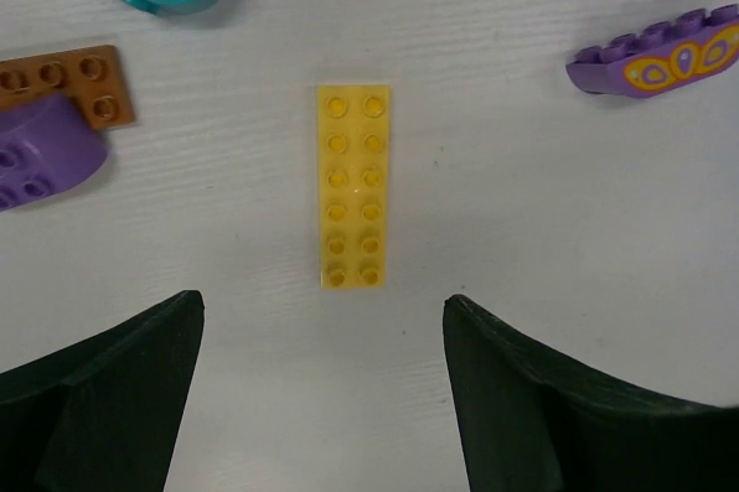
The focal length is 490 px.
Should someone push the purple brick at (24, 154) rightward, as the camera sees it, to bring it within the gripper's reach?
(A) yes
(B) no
A
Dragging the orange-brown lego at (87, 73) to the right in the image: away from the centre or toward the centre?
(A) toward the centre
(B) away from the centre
A
